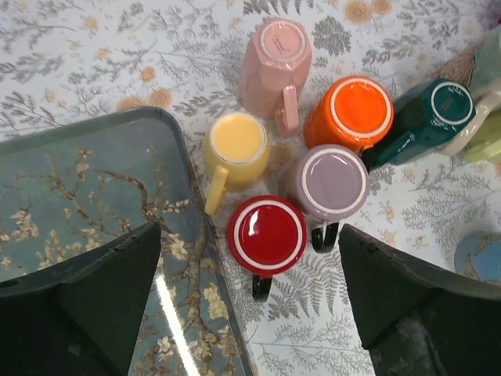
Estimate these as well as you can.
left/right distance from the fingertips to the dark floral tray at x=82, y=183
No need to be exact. left by 21 cm
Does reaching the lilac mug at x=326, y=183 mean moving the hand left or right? right
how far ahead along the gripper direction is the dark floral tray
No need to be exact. approximately 17 cm
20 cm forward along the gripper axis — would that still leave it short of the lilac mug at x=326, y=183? no
